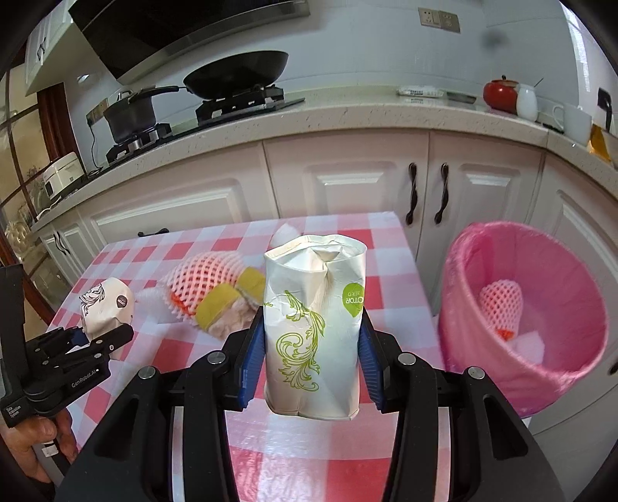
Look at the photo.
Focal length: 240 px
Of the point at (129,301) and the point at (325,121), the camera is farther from the point at (325,121).
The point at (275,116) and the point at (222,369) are 36 cm apart.
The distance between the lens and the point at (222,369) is 7 cm.
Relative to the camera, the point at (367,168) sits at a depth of 39 cm.
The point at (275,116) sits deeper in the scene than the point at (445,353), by 12 cm.
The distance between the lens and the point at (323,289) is 10 cm.
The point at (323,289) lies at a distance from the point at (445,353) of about 19 cm.
